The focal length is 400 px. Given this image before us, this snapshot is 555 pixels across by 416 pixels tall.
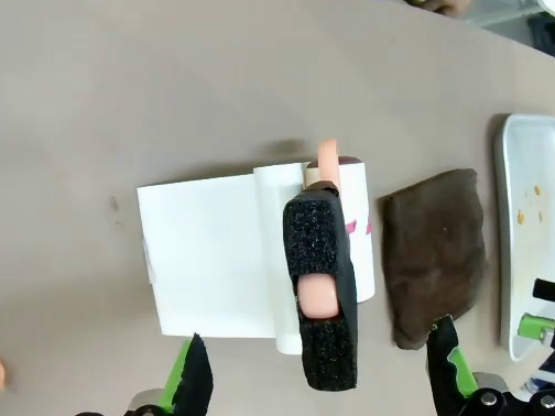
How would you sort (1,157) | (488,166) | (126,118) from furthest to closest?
(488,166) → (126,118) → (1,157)

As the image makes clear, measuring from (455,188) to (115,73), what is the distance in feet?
1.15

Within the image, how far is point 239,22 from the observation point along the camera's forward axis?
0.28 m

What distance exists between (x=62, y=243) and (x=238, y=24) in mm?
202

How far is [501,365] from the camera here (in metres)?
0.52

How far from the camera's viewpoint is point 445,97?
0.41 metres

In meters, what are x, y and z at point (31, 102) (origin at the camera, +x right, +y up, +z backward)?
(-0.155, 0.066, -0.213)

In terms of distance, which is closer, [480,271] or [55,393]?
[55,393]

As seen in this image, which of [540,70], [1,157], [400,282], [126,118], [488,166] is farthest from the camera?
[540,70]

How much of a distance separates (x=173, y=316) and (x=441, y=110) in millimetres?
346

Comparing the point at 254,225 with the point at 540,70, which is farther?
the point at 540,70

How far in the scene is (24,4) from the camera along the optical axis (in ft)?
0.67

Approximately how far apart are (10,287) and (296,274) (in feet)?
0.61

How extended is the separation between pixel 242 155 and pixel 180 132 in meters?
0.05

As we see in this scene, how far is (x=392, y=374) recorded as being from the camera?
0.38 meters

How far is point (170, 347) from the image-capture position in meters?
0.27

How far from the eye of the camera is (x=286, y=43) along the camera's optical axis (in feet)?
1.01

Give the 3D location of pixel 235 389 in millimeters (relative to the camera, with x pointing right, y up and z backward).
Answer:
(-34, -142, -291)

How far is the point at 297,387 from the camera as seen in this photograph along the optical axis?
0.32 meters

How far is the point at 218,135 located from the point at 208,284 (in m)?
0.11

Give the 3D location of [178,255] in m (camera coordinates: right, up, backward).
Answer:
(-0.062, -0.030, -0.247)

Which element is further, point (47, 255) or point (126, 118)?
point (126, 118)

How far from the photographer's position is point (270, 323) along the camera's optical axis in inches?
9.15
